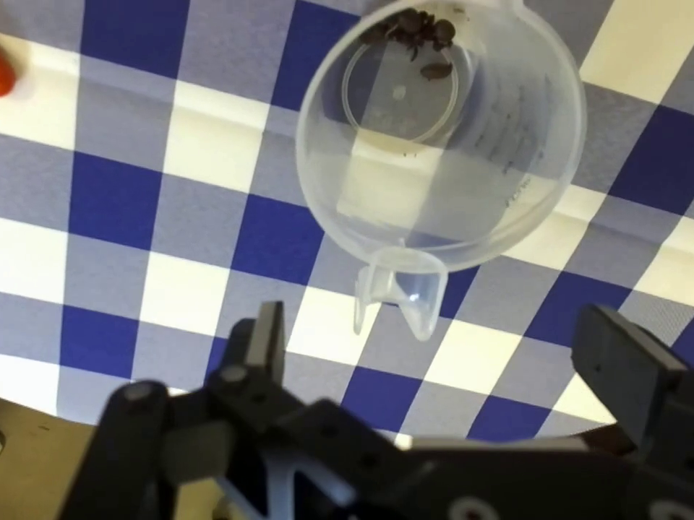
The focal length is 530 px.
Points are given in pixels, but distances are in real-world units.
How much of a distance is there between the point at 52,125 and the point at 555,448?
0.24 meters

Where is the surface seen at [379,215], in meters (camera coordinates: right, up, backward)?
(0.016, 0.022, -0.262)

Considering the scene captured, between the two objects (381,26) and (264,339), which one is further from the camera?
(381,26)

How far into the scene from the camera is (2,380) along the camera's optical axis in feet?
0.98

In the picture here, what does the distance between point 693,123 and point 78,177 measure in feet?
0.94

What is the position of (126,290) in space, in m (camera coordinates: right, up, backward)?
(-0.116, -0.016, -0.275)

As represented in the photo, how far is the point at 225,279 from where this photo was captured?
0.28 metres

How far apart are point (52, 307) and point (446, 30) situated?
239 millimetres

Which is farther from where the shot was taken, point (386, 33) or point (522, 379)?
point (522, 379)

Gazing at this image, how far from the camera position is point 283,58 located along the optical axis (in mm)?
226

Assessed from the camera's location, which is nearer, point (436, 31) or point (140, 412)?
point (140, 412)

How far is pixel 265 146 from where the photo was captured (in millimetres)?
243

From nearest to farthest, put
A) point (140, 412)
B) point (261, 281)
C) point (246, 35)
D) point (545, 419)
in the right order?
1. point (140, 412)
2. point (246, 35)
3. point (261, 281)
4. point (545, 419)

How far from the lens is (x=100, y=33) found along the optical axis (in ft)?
0.71

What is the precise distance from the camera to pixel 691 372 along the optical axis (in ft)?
0.40

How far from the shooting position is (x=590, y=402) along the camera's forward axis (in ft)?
1.09

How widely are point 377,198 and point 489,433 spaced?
7.12 inches

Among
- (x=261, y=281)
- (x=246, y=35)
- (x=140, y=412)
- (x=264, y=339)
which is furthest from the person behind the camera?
(x=261, y=281)

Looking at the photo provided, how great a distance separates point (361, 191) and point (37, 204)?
155 millimetres

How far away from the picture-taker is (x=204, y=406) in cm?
11.2

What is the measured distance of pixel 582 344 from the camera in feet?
0.51

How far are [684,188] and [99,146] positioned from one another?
0.28 meters

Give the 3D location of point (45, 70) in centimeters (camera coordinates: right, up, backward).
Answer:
(-12.8, 8.1, -22.1)
